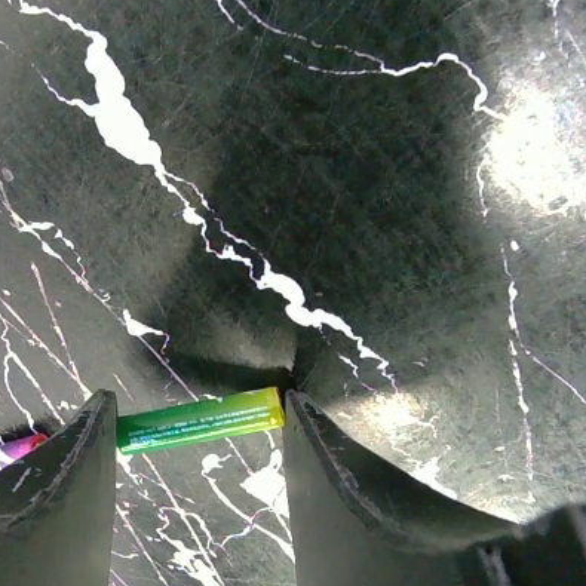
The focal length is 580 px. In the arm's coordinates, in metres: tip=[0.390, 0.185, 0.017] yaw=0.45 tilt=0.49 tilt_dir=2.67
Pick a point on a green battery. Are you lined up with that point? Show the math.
Green battery: at (248, 411)
Going straight down, the gripper lands at: (206, 411)
Gap right in the picture ≈ 0.011 m
Gap up in the picture ≈ 0.001 m
Picture right, in the arm's axes = (cos(yaw), sin(yaw)) = (cos(0.45), sin(0.45)) = (0.900, 0.435)
Picture up, in the arm's axes = (-sin(yaw), cos(yaw)) = (-0.435, 0.900)
Move = gap right · picture right + gap up · picture up = 0.011 · (0.900, 0.435) + 0.001 · (-0.435, 0.900) = (0.009, 0.006) m
Goal = tip + move = (0.390, 0.185) + (0.009, 0.006) = (0.399, 0.191) m
Distance to move = √(0.009² + 0.006²) = 0.011 m
Lined up (within 0.02 m)? 0.011 < 0.02, so yes
